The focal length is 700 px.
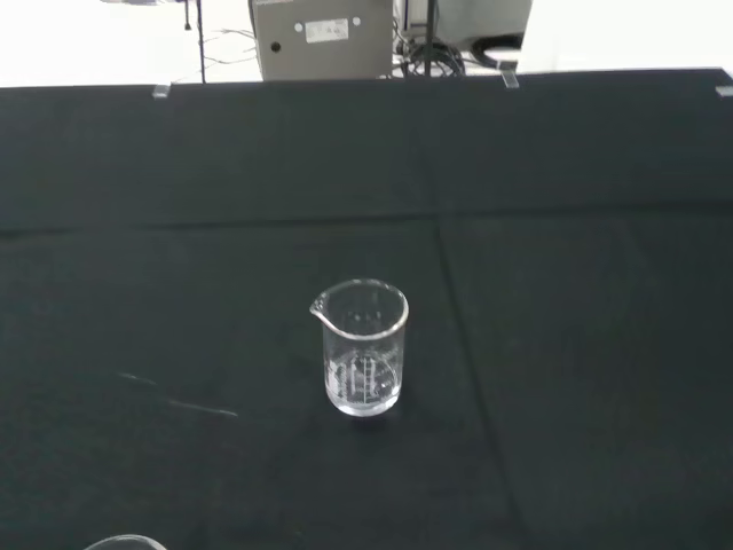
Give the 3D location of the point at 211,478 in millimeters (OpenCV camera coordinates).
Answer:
(-120, 154, 535)

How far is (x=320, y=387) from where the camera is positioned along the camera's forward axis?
600 mm

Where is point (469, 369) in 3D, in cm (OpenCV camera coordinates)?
(8.8, 8.2, 61.6)

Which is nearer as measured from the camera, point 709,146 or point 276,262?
point 276,262

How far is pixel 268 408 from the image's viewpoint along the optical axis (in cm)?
58.3

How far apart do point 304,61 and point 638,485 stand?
1868 mm

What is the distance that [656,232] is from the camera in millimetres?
764

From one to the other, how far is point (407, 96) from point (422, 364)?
49.7 centimetres

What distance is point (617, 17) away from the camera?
1.48m

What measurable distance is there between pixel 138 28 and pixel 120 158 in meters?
2.21

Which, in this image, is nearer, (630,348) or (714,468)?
(714,468)

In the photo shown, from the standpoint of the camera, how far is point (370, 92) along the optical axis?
1.00 meters

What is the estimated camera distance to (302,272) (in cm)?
71.1

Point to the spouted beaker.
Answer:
(362, 348)

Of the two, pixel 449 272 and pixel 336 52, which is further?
pixel 336 52

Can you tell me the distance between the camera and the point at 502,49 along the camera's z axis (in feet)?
8.59

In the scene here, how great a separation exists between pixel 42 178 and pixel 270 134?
27.7 centimetres

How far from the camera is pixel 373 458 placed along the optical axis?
549mm
